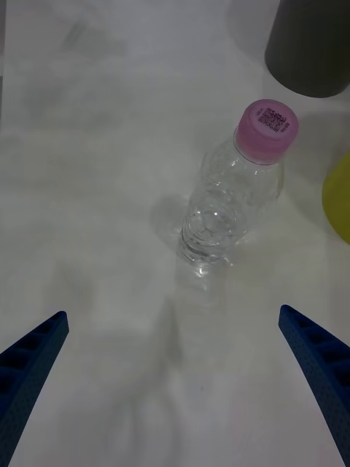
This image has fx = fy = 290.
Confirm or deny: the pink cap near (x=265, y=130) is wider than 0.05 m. No.
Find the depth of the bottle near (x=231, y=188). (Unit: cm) 19.7 cm.
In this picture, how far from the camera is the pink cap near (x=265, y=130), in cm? 15.5 cm.
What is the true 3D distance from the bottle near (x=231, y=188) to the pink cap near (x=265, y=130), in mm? 50 mm.
